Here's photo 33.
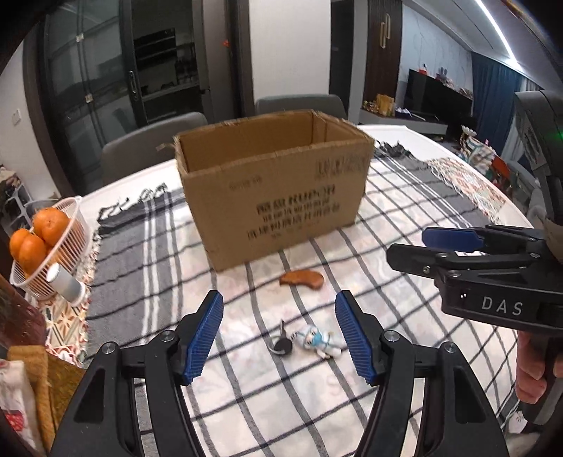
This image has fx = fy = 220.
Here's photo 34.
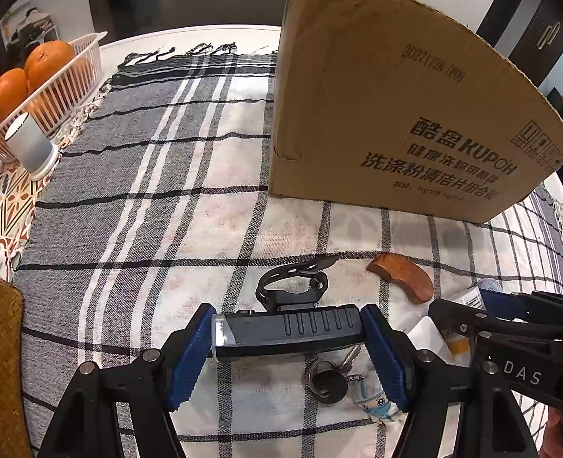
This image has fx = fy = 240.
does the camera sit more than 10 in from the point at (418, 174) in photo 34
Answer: no
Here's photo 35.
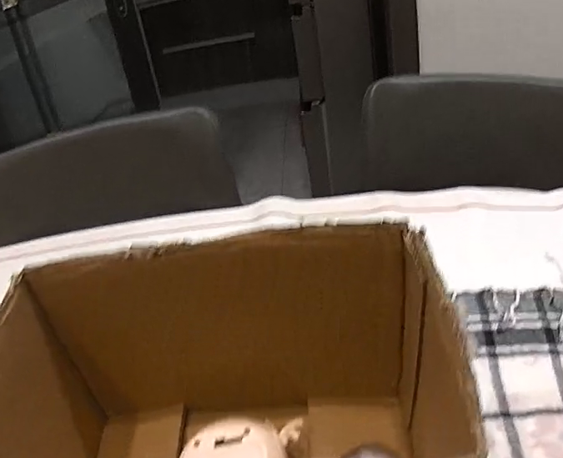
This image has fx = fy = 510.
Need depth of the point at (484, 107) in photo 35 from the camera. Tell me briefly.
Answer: Roughly 24.3 in.
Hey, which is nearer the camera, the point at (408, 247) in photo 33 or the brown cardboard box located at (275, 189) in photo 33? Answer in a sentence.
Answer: It's the point at (408, 247) in photo 33.
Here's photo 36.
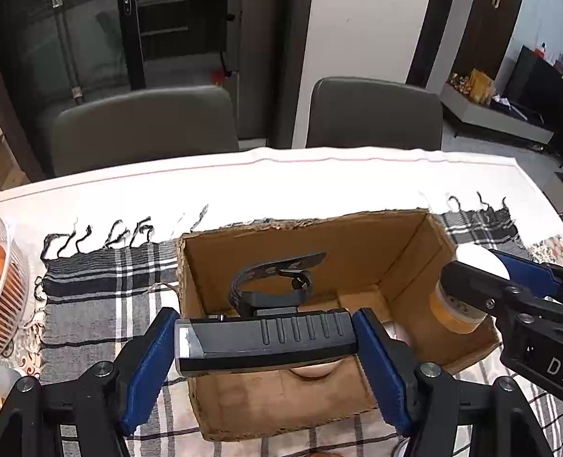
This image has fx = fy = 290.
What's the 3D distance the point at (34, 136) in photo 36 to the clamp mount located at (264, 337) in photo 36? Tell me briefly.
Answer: ~72.2 in
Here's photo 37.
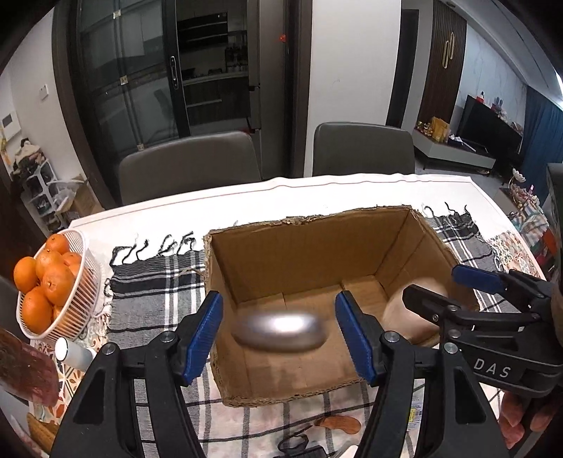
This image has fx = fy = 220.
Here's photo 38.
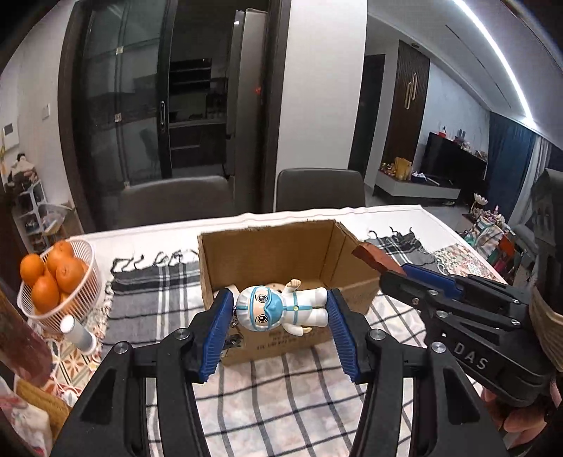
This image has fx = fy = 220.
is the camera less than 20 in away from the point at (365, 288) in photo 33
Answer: yes
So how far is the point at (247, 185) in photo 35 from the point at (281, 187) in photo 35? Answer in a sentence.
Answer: The distance is about 6.1 in.
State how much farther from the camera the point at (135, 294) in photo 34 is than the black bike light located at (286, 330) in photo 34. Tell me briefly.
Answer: Something like 1.4 in.
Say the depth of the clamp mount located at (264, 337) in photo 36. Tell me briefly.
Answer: Somewhere near 4.0 in.
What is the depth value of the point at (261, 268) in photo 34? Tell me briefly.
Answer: Around 6.1 in.
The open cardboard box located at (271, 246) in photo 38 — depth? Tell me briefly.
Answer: About 14.1 in.
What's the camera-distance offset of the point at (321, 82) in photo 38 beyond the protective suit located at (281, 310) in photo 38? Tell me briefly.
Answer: 41.3 in more distance.
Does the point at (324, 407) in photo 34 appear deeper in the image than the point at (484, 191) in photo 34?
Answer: no
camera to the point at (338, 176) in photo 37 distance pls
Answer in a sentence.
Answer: That's 20.8 in.
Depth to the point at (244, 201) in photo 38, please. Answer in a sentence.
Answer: The point at (244, 201) in photo 38 sits about 71.5 in away.
